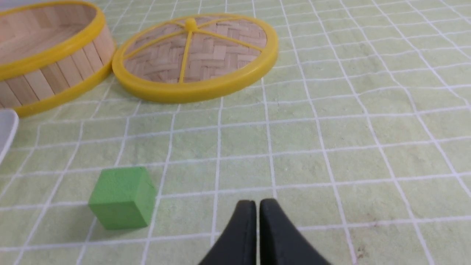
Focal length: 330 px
[request] Find the true width of the green cube located at (121, 201).
A: 3.7 in
B: 6.9 in
C: 1.1 in
D: 2.0 in
[reply] D
